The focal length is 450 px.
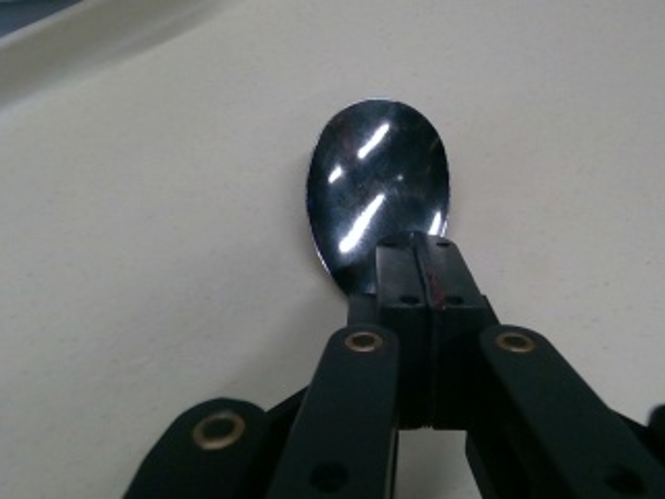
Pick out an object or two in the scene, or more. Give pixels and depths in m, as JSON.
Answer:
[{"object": "spoon", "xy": [379, 188], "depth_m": 0.099}]

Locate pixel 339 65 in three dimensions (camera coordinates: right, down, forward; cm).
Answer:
(0.2, -5.9, 14.4)

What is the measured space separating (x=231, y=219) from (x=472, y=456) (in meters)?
0.082

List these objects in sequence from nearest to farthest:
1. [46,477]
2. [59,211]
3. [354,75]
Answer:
[46,477] < [59,211] < [354,75]

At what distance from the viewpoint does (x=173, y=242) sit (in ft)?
0.393

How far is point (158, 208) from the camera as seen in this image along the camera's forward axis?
12.4 cm

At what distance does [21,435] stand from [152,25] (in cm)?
11.8

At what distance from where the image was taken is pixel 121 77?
140mm

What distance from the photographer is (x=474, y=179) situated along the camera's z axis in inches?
5.07

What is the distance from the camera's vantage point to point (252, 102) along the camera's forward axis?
0.452ft

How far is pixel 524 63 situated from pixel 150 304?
137 millimetres

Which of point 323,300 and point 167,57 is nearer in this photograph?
point 323,300

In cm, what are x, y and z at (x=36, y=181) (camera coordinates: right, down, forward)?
(-7.9, -1.8, 12.6)

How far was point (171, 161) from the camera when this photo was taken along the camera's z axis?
12.9 centimetres

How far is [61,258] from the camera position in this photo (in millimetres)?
118

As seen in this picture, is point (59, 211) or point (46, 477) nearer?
point (46, 477)

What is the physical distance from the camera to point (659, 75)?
0.480 ft
